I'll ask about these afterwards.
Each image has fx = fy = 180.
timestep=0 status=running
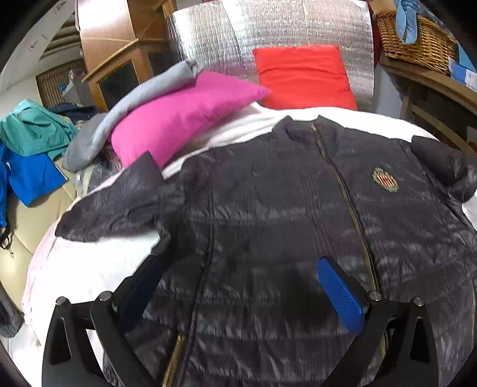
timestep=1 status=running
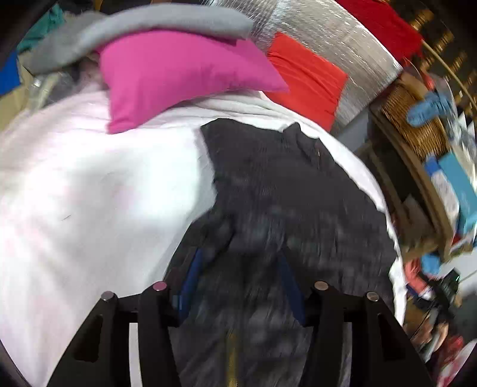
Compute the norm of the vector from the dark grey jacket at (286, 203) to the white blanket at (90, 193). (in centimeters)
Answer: 25.2 cm.
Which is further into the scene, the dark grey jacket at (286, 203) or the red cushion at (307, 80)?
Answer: The red cushion.
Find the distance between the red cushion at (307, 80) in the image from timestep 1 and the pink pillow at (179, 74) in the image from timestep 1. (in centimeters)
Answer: 62.2 cm.
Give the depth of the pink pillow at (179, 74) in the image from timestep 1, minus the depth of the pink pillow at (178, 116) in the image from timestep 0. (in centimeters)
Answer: -11.1 cm.
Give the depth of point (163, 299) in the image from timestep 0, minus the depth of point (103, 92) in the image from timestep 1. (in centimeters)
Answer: -10.8 cm.
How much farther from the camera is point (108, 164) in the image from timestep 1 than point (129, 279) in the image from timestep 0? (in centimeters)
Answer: 11.9 cm.
